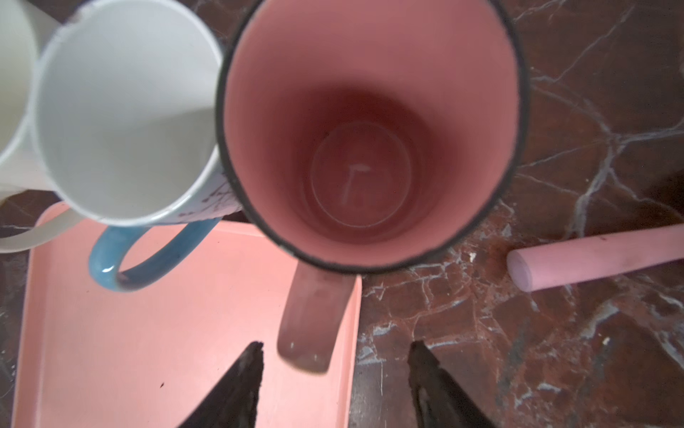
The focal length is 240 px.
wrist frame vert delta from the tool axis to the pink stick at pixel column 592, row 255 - 3 mm up
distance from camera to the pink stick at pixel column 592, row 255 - 144 mm
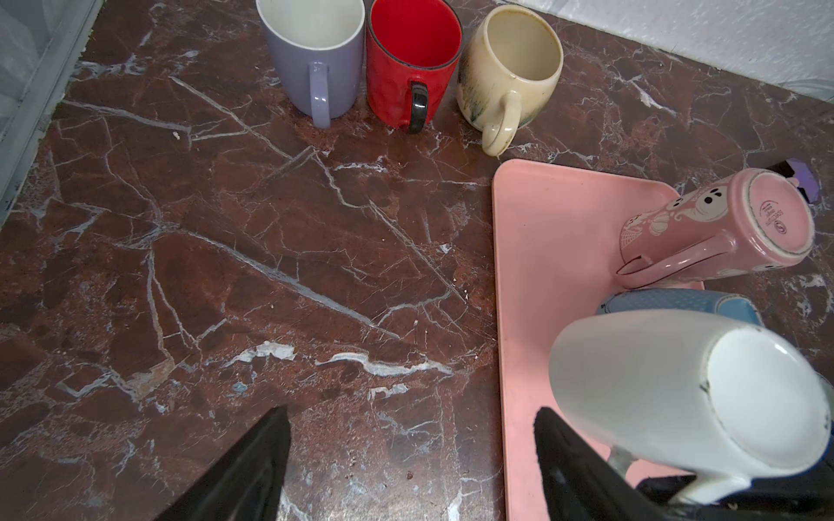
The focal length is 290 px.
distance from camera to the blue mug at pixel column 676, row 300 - 256 mm
